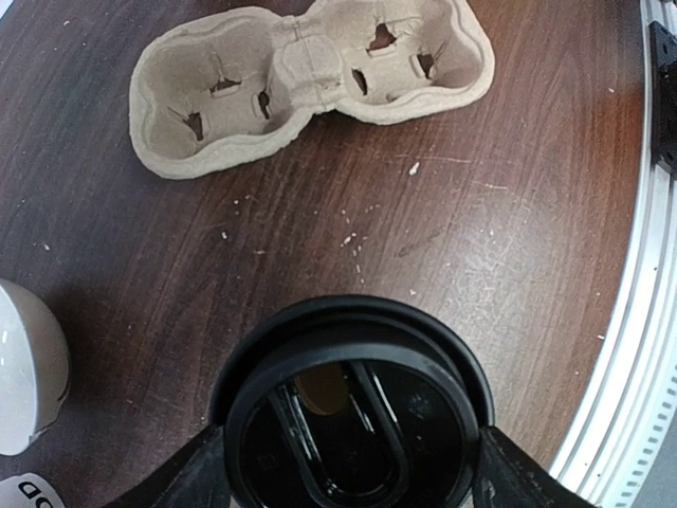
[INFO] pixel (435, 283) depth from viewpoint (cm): 21.2
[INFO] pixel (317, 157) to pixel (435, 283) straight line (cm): 10.6
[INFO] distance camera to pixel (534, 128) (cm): 22.2
